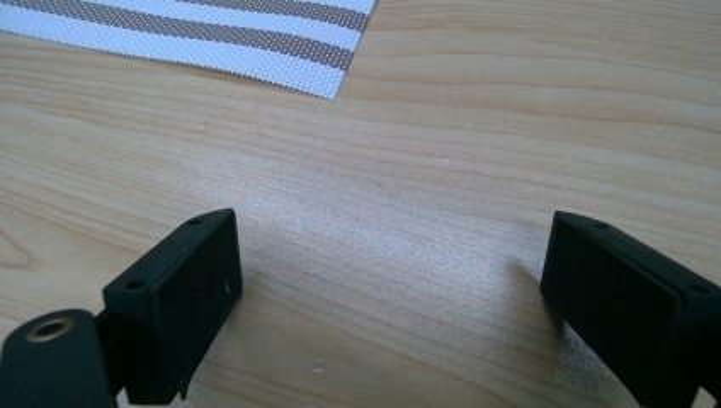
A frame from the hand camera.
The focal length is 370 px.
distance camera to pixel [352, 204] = 11 centimeters
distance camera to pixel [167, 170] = 12 centimeters
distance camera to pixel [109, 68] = 14 centimeters
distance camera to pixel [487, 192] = 12 centimeters
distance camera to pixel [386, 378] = 9 centimeters
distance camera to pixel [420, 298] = 10 centimeters
